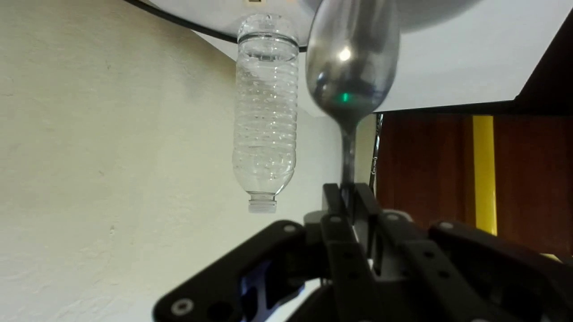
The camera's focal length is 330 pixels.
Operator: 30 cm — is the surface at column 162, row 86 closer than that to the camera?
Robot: No
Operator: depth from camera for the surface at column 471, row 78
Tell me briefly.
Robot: It's roughly 46 cm from the lens.
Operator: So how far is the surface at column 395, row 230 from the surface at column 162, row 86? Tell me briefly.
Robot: It's about 38 cm.
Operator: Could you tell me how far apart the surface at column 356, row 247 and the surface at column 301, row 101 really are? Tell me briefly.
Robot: I get 52 cm.
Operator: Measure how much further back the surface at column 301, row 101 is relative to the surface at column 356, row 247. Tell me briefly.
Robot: Approximately 50 cm.
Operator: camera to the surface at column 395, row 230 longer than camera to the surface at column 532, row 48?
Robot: No
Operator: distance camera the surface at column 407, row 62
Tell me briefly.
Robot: About 42 cm.
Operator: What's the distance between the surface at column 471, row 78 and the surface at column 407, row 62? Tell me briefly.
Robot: Just about 11 cm.
